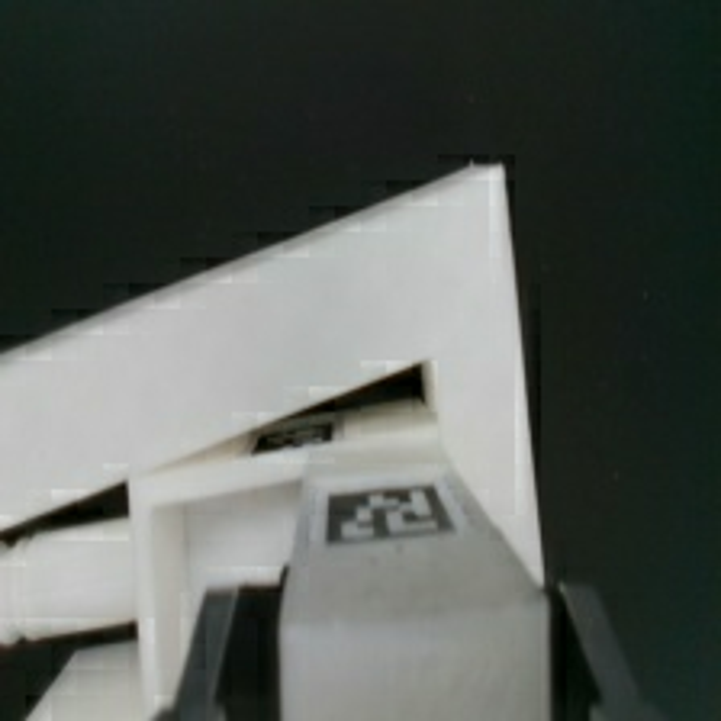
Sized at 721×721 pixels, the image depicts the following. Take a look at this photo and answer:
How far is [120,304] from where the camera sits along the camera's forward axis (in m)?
0.141

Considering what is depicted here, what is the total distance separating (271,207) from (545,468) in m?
0.090

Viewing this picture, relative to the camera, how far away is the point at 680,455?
5.96 inches

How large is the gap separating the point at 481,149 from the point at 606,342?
4.9 centimetres

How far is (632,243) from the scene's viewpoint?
0.144 metres

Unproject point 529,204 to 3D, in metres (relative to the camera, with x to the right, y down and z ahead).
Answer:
(0.046, -0.024, 0.142)

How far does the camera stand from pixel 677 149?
0.142m

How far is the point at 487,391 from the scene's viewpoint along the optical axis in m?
0.117

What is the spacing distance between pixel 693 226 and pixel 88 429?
161 millimetres

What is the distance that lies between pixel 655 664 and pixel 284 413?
12.5 cm

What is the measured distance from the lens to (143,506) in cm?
11.9

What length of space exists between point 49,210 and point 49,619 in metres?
0.061

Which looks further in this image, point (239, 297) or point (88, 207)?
point (88, 207)

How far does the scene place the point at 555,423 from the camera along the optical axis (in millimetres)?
149

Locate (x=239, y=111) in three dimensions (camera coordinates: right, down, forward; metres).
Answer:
(-0.034, -0.037, 0.137)

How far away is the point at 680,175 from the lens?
0.143 meters

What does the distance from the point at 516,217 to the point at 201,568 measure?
0.326 ft

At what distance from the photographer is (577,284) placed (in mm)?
145

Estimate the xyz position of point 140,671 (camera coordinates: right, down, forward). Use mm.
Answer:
(-52, 41, 119)

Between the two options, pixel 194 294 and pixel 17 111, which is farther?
pixel 17 111

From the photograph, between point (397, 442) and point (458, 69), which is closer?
point (397, 442)
